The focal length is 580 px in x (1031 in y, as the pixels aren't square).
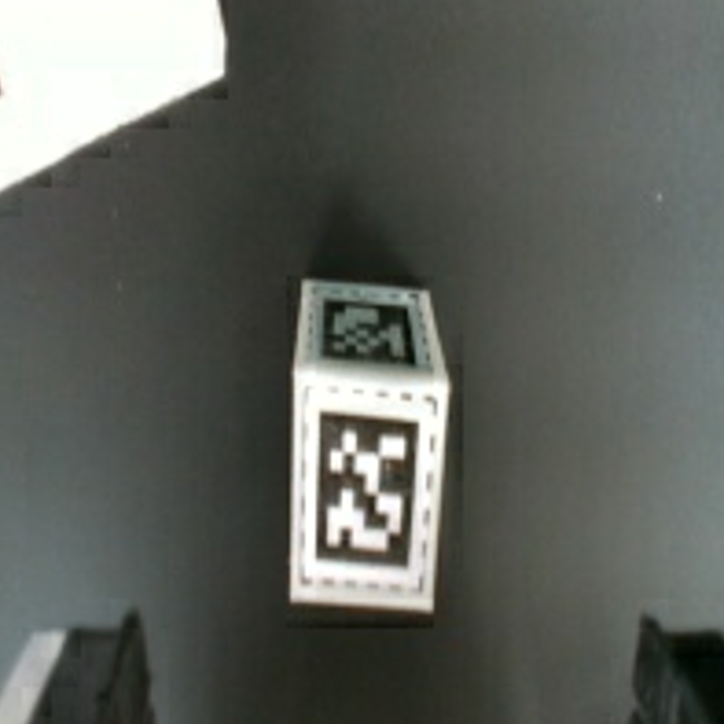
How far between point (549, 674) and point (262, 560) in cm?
8.4

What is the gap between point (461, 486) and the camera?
15.4 cm

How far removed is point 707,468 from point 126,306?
151 millimetres

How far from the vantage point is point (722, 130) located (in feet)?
0.450

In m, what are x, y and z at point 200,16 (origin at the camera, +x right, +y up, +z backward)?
(-0.035, 0.043, -0.126)

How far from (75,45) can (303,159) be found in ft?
0.168

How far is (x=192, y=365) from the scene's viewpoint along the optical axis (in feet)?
0.473

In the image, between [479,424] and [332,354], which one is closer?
[332,354]

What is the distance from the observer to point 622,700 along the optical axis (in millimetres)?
172

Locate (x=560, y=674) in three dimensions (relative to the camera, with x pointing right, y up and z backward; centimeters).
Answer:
(5.7, -5.0, -16.9)

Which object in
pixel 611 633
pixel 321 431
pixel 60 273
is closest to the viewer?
pixel 321 431

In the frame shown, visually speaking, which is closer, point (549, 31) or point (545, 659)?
point (549, 31)

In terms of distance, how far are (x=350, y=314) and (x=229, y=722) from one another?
0.082m

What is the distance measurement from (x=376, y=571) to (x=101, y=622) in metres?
0.084

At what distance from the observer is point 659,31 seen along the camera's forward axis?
0.132 meters

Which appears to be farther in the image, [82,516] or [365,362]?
[82,516]

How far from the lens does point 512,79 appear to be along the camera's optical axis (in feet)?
0.435

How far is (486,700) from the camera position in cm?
17.0

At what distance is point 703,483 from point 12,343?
17.8 centimetres

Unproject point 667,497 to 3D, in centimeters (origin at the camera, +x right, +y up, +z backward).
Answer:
(8.1, -2.0, -15.7)

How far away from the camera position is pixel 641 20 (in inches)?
5.16

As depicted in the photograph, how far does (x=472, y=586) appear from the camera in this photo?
6.34 inches

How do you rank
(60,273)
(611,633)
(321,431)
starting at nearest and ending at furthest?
1. (321,431)
2. (60,273)
3. (611,633)
